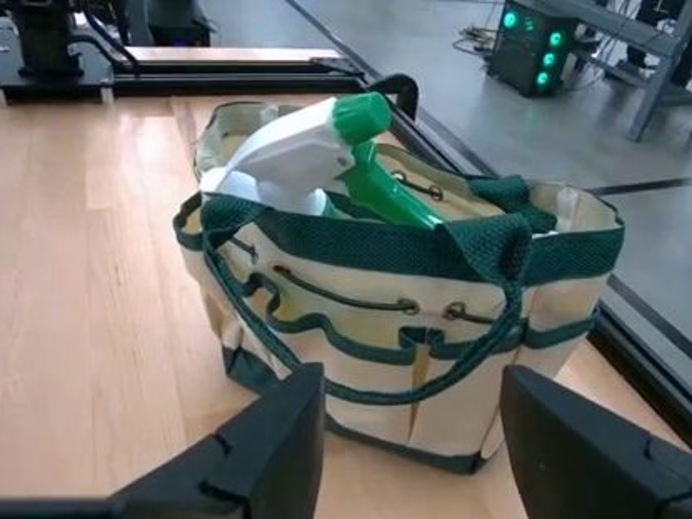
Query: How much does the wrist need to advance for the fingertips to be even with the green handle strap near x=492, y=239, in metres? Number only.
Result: 0.101
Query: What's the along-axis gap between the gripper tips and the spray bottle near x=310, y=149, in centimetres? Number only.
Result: 12.4
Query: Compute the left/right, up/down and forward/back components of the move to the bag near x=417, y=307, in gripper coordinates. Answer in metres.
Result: right: 0.008; down: 0.025; forward: 0.112
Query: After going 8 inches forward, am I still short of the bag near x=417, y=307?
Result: no
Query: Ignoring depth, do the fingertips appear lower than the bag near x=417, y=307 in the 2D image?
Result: yes
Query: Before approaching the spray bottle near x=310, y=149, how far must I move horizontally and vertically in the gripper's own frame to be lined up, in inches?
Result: left: 1.4; up: 1.5
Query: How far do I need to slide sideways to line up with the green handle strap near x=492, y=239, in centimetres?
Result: right: 3.4
